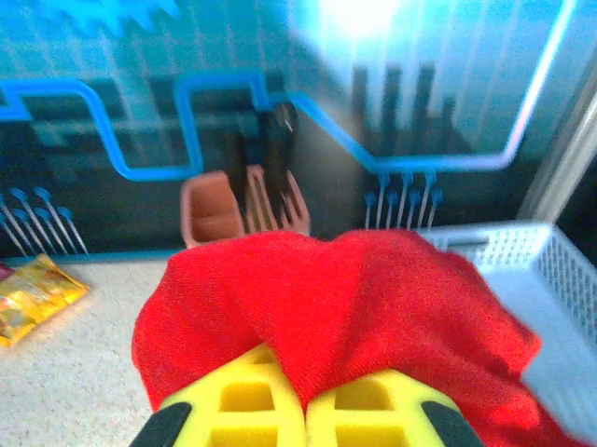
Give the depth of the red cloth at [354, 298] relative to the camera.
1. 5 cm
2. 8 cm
2. 8 cm

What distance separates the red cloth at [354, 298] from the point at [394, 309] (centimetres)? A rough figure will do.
1 cm

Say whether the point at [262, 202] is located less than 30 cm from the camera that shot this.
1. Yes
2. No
2. No

